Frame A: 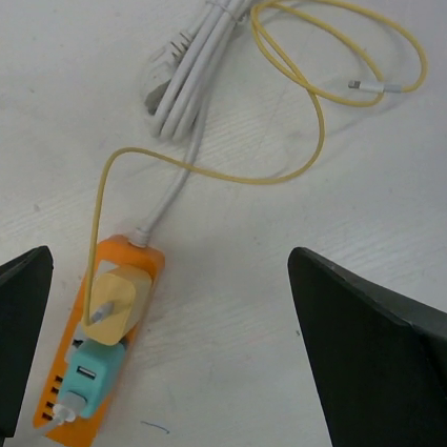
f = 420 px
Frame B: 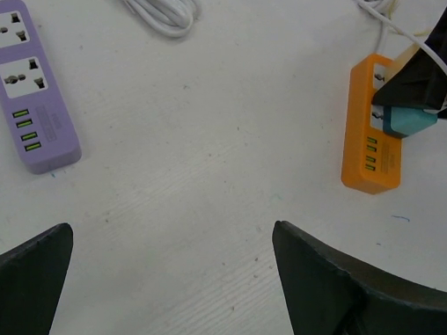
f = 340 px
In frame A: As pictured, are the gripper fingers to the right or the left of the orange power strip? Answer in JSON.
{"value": "right"}
